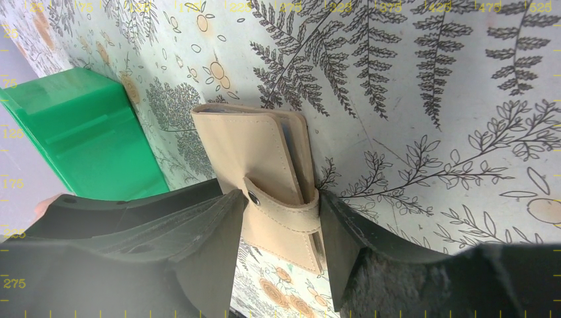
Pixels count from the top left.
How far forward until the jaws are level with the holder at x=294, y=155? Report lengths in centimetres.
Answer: 1 cm
